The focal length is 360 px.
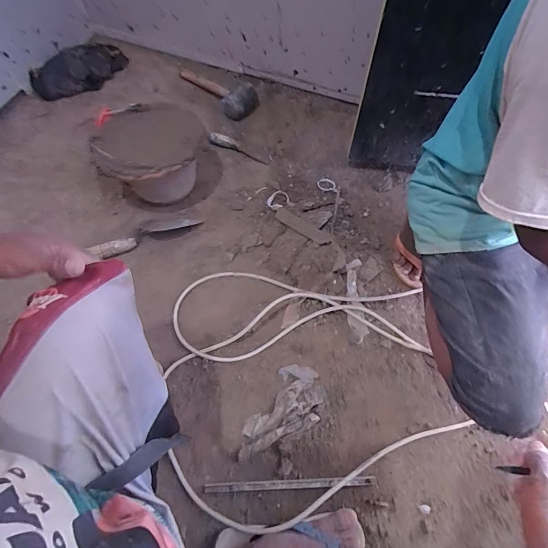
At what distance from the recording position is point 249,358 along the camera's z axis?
0.785m

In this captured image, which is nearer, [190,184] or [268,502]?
[268,502]

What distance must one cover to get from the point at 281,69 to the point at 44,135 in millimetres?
721

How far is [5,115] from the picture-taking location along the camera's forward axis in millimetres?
1056

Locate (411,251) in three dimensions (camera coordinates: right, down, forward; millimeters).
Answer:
(309, -50, 813)

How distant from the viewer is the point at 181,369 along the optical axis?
76.9cm

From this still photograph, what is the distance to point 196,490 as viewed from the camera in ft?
2.227

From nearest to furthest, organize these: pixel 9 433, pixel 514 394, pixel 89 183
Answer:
1. pixel 9 433
2. pixel 514 394
3. pixel 89 183

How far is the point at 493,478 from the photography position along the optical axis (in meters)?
0.683

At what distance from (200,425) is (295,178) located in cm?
66.1

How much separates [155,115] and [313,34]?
47.9 cm

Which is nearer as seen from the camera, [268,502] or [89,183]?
[268,502]

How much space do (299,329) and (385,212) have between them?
0.387 metres

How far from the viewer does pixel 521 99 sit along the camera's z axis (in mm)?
372

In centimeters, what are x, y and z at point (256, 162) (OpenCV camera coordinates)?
(-4.9, -31.3, 101.6)

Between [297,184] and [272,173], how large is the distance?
73mm

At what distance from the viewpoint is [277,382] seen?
76.7 cm

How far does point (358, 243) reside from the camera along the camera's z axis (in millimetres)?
893

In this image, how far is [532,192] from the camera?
1.325ft

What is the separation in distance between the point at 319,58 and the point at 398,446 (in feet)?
3.302

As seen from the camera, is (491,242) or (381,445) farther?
(381,445)

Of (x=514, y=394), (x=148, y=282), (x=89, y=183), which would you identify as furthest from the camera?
(x=89, y=183)

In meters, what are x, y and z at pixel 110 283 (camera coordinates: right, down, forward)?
(-0.185, 0.011, 0.411)
